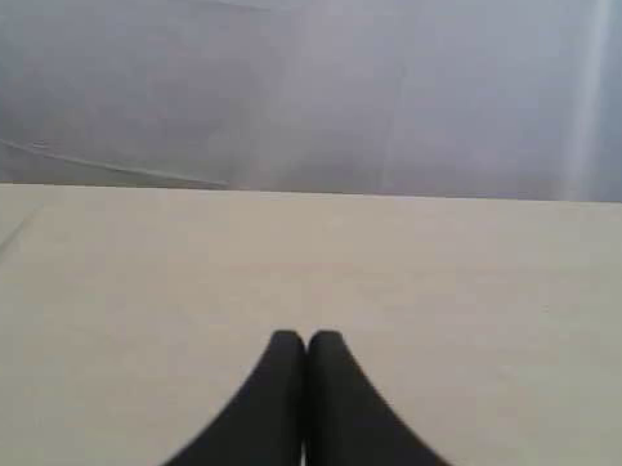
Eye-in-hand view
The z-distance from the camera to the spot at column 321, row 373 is 3.9 inches.
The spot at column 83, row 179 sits 37.8 inches from the camera.
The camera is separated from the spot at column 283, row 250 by 22.5 inches.
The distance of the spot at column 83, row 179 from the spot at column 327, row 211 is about 19.3 inches.
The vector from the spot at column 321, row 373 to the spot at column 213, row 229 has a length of 19.9 inches.
